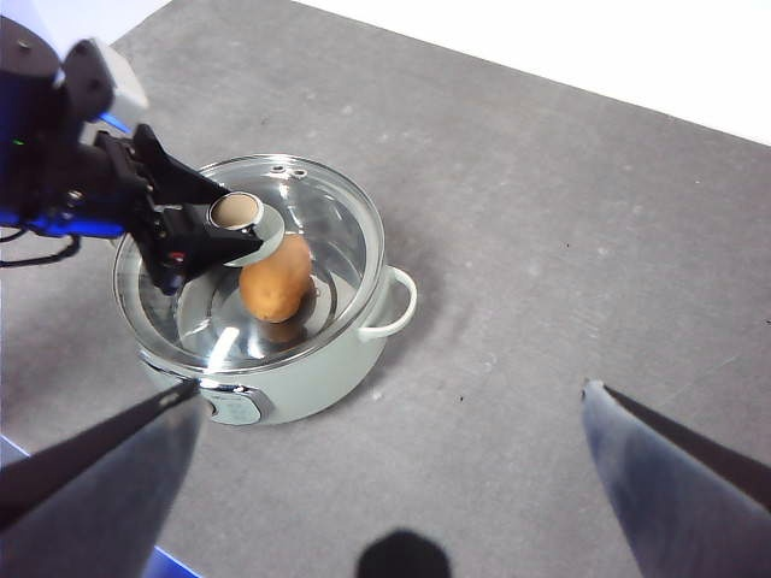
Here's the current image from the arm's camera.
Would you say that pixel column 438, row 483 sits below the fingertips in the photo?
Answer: Yes.
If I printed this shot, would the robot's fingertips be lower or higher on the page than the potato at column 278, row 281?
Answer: The robot's fingertips are lower in the shot.
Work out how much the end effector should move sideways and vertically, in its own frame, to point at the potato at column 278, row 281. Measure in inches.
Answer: Go 4.3 inches to the left and 4.3 inches down.
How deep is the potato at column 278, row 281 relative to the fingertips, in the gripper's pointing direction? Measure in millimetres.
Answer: The potato at column 278, row 281 is 367 millimetres ahead.
